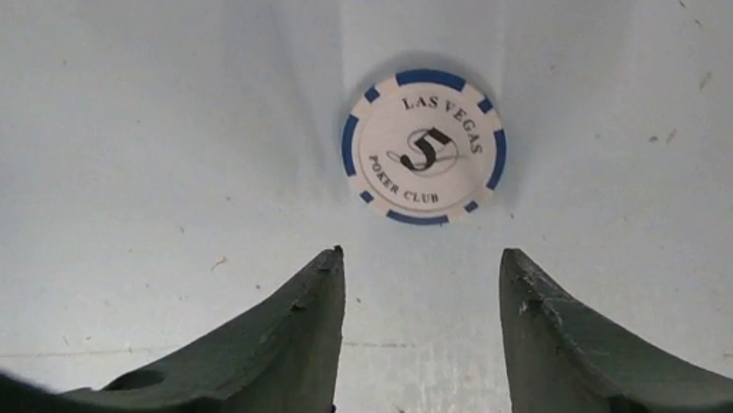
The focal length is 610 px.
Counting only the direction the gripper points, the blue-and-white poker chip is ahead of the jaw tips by 2.5 cm.
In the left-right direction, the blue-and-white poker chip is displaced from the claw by 0.1 cm right.
